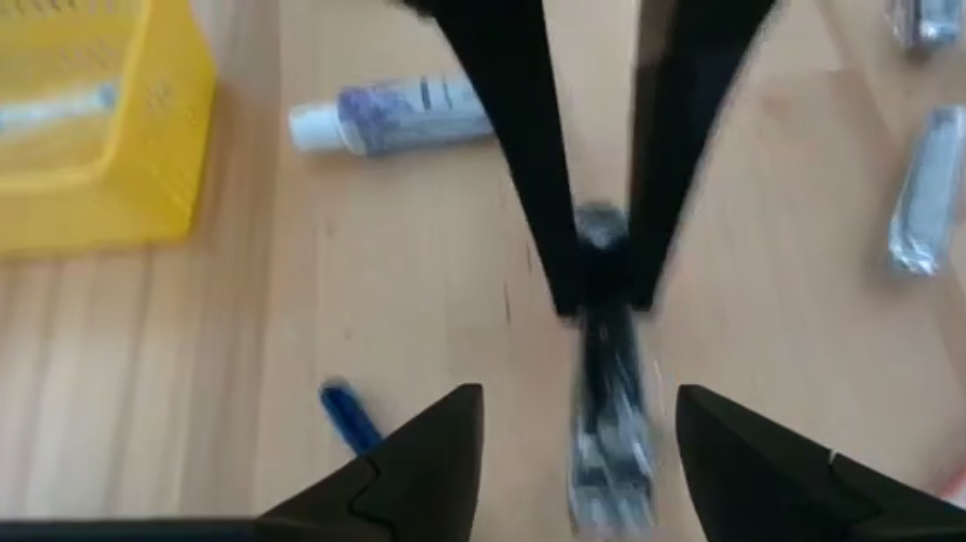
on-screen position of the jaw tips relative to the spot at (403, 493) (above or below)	above
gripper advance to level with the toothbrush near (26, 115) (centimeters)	13.0
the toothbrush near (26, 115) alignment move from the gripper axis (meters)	left: 0.206 / up: 0.055
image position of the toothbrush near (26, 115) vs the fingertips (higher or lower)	higher
